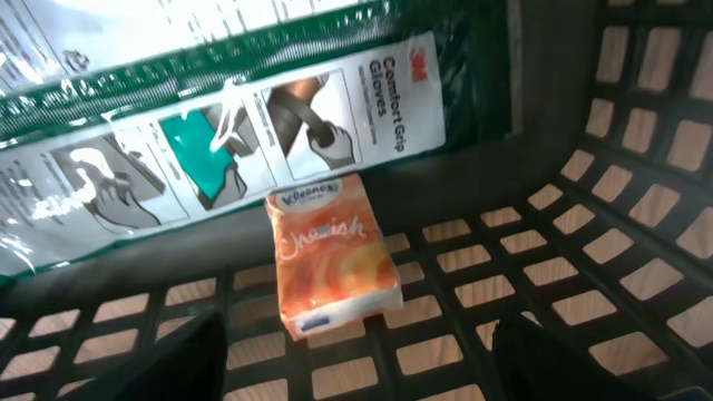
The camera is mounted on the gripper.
- From which side should air be blown at the glove package to move it toward the photo's middle, right or left?
- left
- To tow the glove package closer to the centre of the photo, which side of it should the rope be tied to, left or right?
- right
